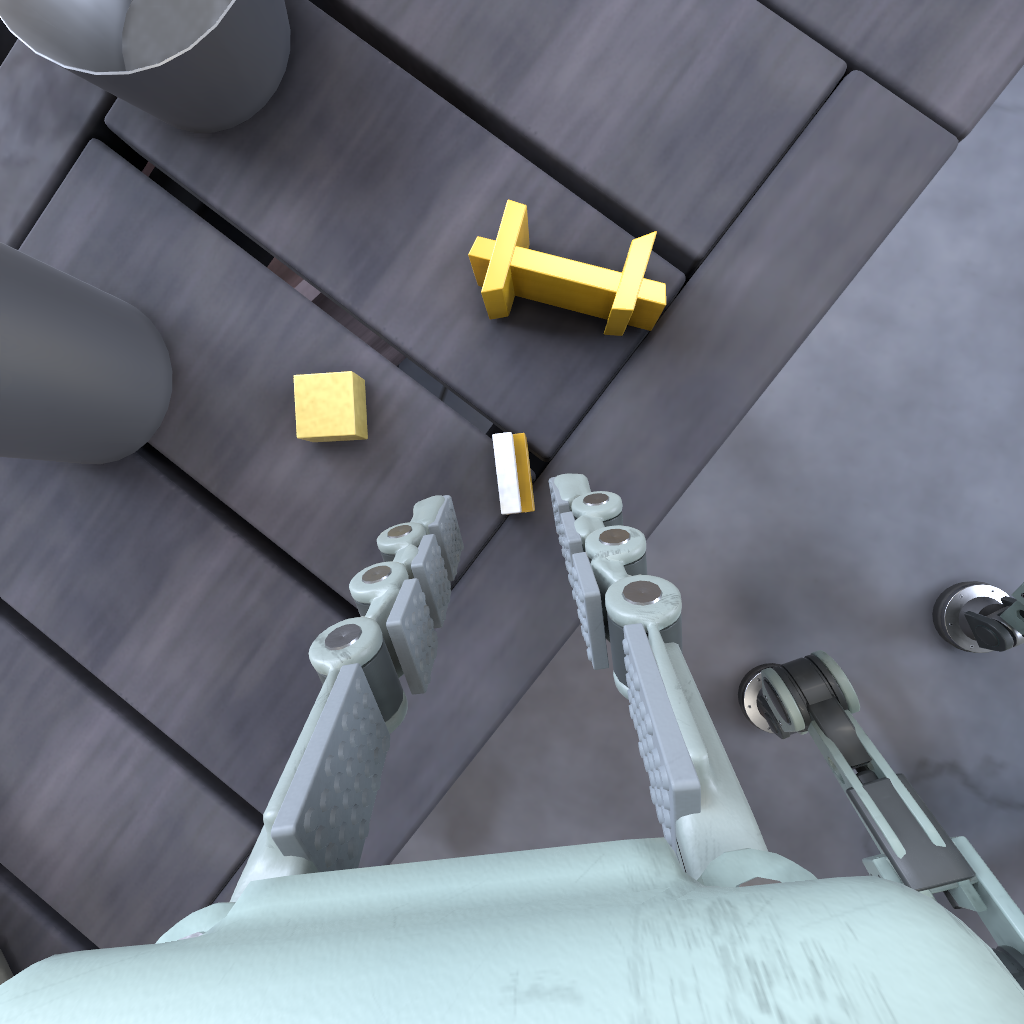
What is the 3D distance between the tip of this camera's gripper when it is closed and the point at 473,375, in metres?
0.088

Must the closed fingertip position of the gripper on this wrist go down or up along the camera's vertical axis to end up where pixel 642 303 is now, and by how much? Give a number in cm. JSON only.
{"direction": "up", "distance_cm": 8.8}

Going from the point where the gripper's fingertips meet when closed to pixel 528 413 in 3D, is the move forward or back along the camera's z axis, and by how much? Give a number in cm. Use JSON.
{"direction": "forward", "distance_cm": 5.1}

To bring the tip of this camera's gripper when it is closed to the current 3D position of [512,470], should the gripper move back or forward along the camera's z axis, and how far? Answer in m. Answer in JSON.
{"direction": "forward", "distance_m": 0.035}

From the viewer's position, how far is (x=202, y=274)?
209 millimetres

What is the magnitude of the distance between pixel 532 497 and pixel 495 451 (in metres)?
0.025

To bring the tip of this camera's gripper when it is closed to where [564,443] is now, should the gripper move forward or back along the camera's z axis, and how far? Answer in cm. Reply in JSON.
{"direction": "forward", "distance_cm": 5.3}

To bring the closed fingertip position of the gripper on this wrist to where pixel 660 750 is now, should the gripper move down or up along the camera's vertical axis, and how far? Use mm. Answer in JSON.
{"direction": "down", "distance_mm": 24}

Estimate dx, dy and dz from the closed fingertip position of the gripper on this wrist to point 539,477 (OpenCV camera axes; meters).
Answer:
(0.015, -0.024, 0.052)

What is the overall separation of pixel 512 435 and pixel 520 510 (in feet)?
0.103

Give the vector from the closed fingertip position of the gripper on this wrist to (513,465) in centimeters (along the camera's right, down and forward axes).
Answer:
(0.3, -2.8, 3.5)

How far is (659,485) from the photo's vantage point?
0.196 m

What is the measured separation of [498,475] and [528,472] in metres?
0.013

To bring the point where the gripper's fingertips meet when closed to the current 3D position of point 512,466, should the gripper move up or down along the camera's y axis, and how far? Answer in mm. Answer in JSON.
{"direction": "up", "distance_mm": 27}

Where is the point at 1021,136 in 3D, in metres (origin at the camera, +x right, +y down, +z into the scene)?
(0.668, -0.492, 0.594)

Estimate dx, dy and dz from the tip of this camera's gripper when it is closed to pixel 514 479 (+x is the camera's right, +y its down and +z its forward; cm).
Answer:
(0.4, -2.2, 3.5)

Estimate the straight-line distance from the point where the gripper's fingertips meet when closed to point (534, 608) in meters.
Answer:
0.063

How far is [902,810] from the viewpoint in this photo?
362 millimetres

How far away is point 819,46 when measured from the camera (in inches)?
7.41

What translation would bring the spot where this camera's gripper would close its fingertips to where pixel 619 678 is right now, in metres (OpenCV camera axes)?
(0.026, 0.027, -0.053)
